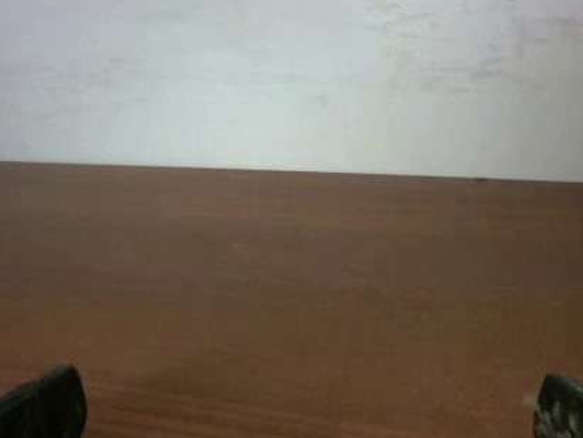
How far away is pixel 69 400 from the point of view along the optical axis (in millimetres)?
91

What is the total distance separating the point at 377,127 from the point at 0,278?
44.6cm

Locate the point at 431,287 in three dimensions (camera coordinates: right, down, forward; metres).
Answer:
(0.123, 0.060, 0.400)

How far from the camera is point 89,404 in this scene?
0.310 m

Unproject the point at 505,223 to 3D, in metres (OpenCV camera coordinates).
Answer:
(0.233, 0.005, 0.493)

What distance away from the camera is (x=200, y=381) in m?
0.321

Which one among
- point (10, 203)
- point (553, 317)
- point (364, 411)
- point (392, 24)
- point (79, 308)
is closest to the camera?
point (364, 411)

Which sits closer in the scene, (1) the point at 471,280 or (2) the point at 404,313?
(2) the point at 404,313

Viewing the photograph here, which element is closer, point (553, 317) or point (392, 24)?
point (553, 317)

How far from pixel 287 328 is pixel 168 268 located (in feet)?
0.472

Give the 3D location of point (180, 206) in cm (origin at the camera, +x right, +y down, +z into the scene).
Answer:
(-13.1, -1.5, 55.9)

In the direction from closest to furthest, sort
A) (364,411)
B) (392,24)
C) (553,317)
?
(364,411) → (553,317) → (392,24)

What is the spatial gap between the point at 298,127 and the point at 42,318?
37.0 centimetres

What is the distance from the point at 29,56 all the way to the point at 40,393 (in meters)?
0.678

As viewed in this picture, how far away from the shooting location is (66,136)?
0.681 meters

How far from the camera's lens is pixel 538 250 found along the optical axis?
1.451 feet

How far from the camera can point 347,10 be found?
53.6 cm

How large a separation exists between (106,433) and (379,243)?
29.3cm

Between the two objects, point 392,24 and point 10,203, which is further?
point 10,203

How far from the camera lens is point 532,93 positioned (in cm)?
54.0

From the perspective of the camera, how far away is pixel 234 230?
50.2 cm

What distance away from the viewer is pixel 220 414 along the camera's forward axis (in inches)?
11.68

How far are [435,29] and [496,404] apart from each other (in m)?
0.415
